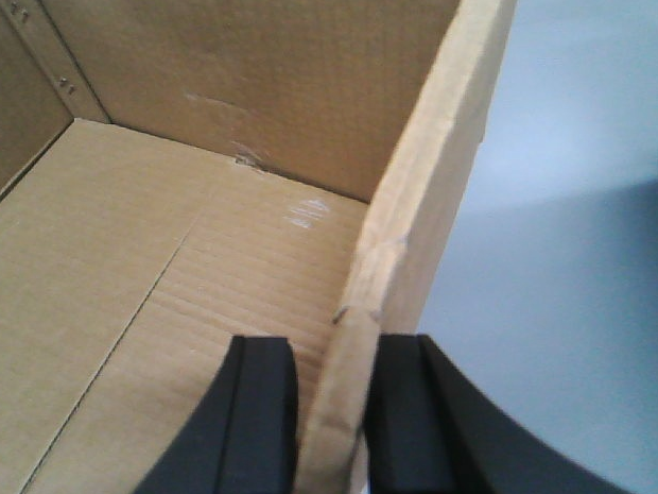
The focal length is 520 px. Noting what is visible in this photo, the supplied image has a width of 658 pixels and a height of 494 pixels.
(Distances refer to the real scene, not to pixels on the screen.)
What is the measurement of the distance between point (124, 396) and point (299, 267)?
0.389 feet

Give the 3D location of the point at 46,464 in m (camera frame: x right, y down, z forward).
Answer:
(-0.143, 0.110, 0.270)

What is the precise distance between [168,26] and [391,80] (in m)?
0.127

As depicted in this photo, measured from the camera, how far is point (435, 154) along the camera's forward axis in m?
0.105

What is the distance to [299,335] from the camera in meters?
0.277

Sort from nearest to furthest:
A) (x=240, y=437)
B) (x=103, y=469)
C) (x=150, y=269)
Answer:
(x=240, y=437)
(x=103, y=469)
(x=150, y=269)

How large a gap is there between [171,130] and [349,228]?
0.156 m

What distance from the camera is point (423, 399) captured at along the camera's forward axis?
8.6 centimetres

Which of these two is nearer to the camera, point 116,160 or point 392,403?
point 392,403

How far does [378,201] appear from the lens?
10.2 cm

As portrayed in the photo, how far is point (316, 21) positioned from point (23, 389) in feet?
0.804

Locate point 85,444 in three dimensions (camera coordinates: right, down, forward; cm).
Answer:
(-12.4, 10.1, 27.2)

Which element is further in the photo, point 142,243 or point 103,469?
point 142,243

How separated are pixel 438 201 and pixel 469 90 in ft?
0.090

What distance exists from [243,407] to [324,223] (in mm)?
246

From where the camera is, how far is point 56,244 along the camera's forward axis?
33.7 cm

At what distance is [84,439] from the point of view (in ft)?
0.898

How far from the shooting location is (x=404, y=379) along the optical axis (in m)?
0.090

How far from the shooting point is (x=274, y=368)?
9.3 cm

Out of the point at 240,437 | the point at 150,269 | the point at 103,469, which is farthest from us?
the point at 150,269

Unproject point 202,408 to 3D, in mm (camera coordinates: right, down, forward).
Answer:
(-20, 25, 83)

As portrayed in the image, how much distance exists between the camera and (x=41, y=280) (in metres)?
0.322

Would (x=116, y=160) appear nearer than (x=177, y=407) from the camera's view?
No
